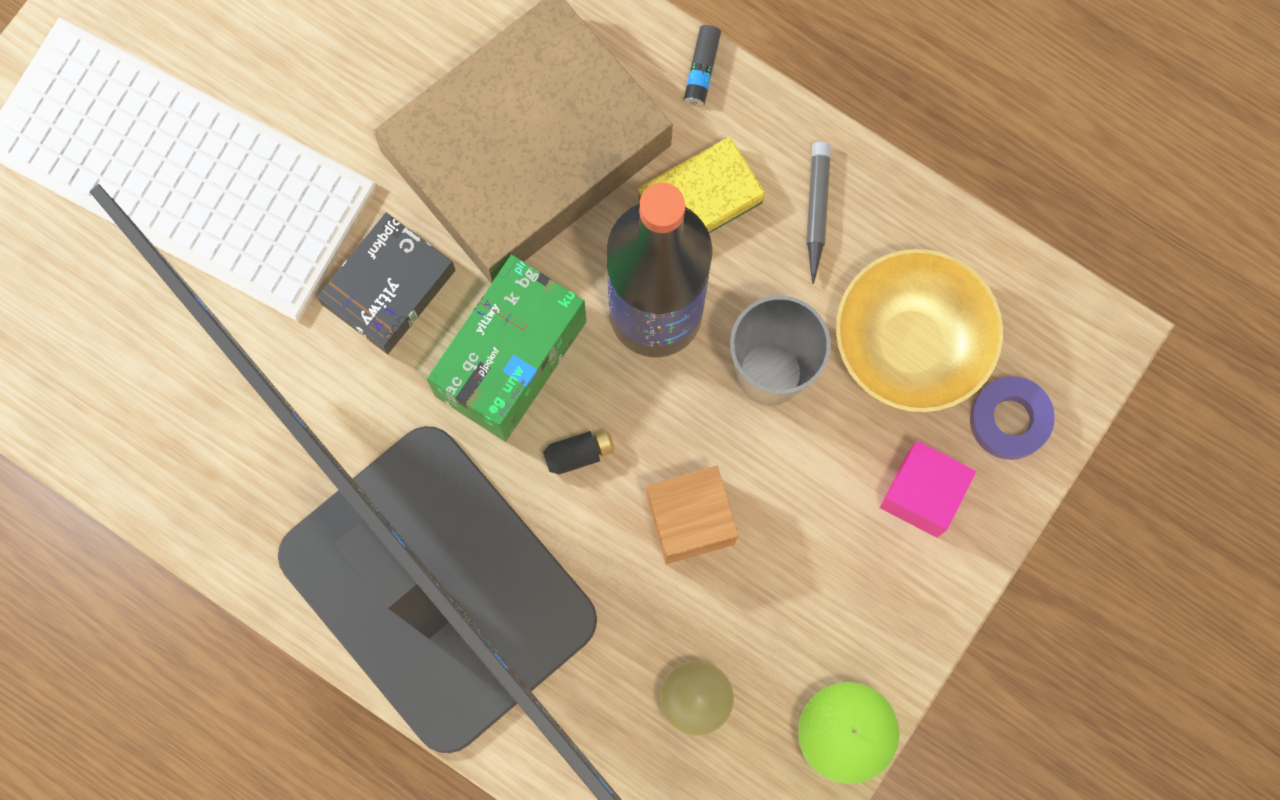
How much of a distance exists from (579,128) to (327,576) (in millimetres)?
406

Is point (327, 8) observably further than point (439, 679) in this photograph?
Yes

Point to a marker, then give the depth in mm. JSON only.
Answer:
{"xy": [818, 204], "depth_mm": 1602}

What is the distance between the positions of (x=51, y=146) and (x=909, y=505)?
74.9 cm

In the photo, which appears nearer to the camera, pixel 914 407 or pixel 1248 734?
pixel 914 407

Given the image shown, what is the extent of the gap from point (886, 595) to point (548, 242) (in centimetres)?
39.4

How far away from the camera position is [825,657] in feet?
5.076

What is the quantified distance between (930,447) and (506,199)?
0.385m

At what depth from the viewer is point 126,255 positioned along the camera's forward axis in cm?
160.6

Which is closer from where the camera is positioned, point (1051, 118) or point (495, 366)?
point (495, 366)

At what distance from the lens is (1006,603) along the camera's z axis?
2364 mm

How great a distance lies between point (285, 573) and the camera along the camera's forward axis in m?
1.548

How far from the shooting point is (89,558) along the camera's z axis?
2.367 m

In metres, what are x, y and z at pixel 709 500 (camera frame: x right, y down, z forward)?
(0.053, 0.077, 1.513)

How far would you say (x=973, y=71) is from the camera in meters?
2.493

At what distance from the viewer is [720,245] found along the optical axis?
161.1 centimetres

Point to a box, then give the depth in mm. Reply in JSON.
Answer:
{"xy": [524, 136], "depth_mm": 1570}

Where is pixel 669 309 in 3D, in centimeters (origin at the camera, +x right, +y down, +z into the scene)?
(2.1, -6.6, 143.6)

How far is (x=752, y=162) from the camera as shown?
162.5 cm
